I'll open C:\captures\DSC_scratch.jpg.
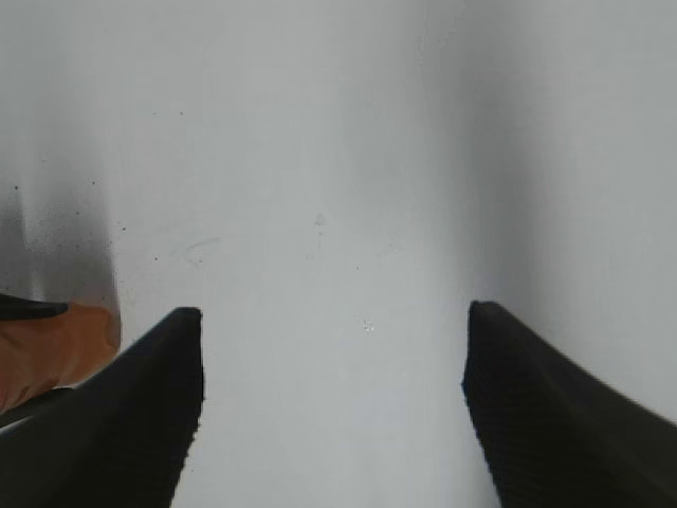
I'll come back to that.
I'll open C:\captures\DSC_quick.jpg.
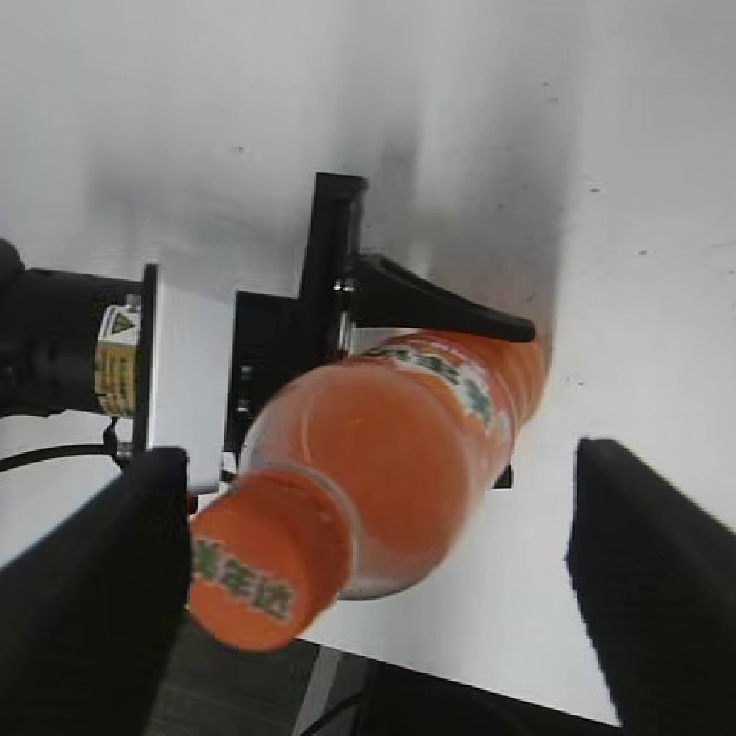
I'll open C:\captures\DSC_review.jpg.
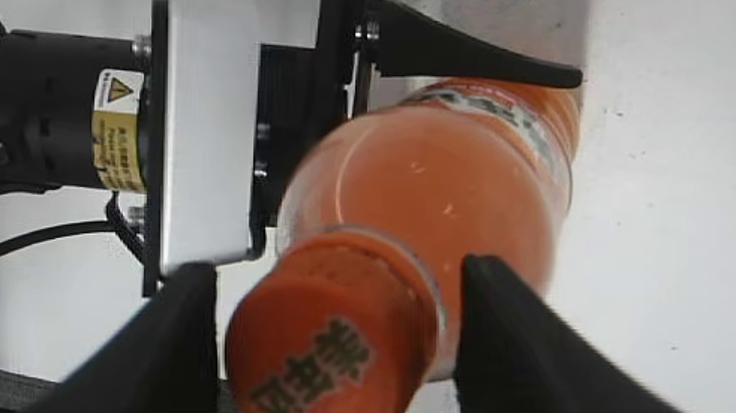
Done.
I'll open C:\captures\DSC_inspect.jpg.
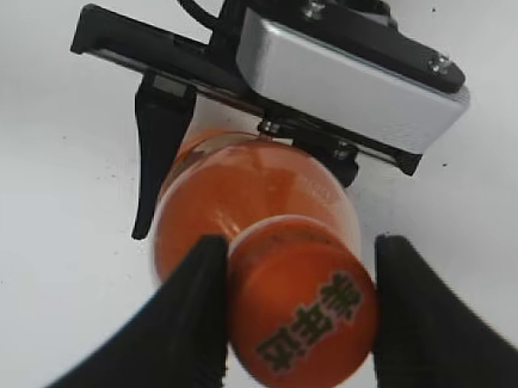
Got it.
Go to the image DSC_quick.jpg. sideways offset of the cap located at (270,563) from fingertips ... Left by 20 millimetres
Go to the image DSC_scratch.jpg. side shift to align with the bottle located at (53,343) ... Left by 188 millimetres
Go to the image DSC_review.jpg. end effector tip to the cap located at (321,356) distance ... 18 millimetres
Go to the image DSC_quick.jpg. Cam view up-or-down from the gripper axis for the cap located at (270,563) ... Down
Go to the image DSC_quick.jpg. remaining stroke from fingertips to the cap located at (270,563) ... 6 millimetres
